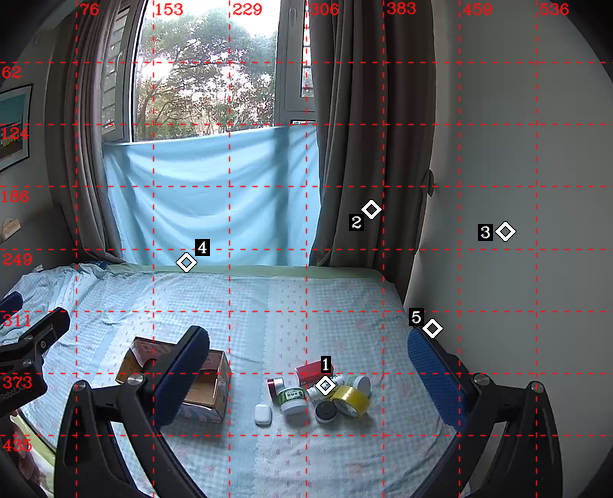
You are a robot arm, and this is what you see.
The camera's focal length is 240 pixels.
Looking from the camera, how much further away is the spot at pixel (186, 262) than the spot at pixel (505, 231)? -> approx. 79.2 cm
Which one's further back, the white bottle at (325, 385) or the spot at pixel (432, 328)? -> the spot at pixel (432, 328)
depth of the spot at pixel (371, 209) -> approx. 93.3 cm
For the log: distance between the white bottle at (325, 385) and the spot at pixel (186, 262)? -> approx. 109.5 cm
